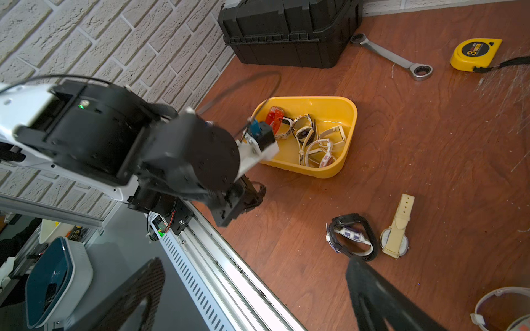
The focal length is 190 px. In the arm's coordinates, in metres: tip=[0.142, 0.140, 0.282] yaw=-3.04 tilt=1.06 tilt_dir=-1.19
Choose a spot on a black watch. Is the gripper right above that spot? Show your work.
Black watch: pixel (351, 238)
Spot straight below the gripper: (331, 277)
Offset right in the image: about 0.043 m
Offset up in the image: about 0.052 m
Image right, in the arm's axes = (cos(yaw), sin(yaw)) = (cos(-3.04), sin(-3.04)) = (-0.995, -0.101)
Image up, in the arm's axes = (-sin(yaw), cos(yaw)) = (0.101, -0.995)
Move = offset right * image right + offset up * image up = 0.043 * (-0.995, -0.101) + 0.052 * (0.101, -0.995) = (-0.038, -0.056) m
Goal = tip + move = (0.142, 0.140) + (-0.038, -0.056) = (0.104, 0.084) m
Distance to move = sqrt((-0.038)^2 + (-0.056)^2) = 0.068 m
Lined up (within 0.02 m)? 0.068 >= 0.02, so no
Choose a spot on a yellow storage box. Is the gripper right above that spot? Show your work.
Yellow storage box: pixel (325, 171)
Spot straight below the gripper: (331, 277)
Offset right in the image: about 0.023 m (measured parallel to the ground, though from here the point appears left of the landing spot)
Offset up in the image: about 0.160 m
Image right, in the arm's axes = (cos(yaw), sin(yaw)) = (cos(-3.04), sin(-3.04)) = (-0.995, -0.101)
Image up, in the arm's axes = (-sin(yaw), cos(yaw)) = (0.101, -0.995)
Move = offset right * image right + offset up * image up = 0.023 * (-0.995, -0.101) + 0.160 * (0.101, -0.995) = (-0.007, -0.162) m
Goal = tip + move = (0.142, 0.140) + (-0.007, -0.162) = (0.135, -0.022) m
Distance to move = sqrt((-0.007)^2 + (-0.162)^2) = 0.162 m
Lined up (within 0.02 m)? 0.162 >= 0.02, so no
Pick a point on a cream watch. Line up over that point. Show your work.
Cream watch: pixel (397, 227)
Spot straight below the gripper: (331, 277)
Offset right in the image: about 0.106 m
Offset up in the image: about 0.060 m
Image right, in the arm's axes = (cos(yaw), sin(yaw)) = (cos(-3.04), sin(-3.04)) = (-0.995, -0.101)
Image up, in the arm's axes = (-sin(yaw), cos(yaw)) = (0.101, -0.995)
Move = offset right * image right + offset up * image up = 0.106 * (-0.995, -0.101) + 0.060 * (0.101, -0.995) = (-0.099, -0.070) m
Goal = tip + move = (0.142, 0.140) + (-0.099, -0.070) = (0.043, 0.070) m
Distance to move = sqrt((-0.099)^2 + (-0.070)^2) = 0.121 m
Lined up to begin with (within 0.02 m)? 0.121 >= 0.02, so no
